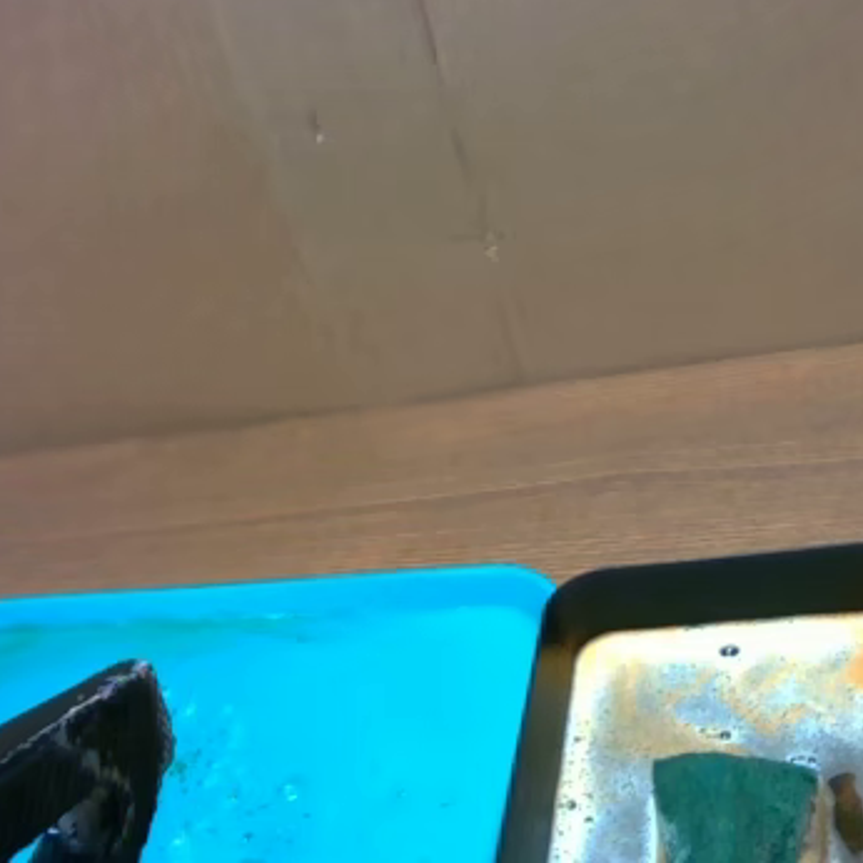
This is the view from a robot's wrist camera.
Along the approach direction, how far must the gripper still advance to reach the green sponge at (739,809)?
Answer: Approximately 10.3 cm.
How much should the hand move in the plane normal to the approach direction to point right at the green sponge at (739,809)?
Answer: Right 5.8 cm, then down 14.3 cm.
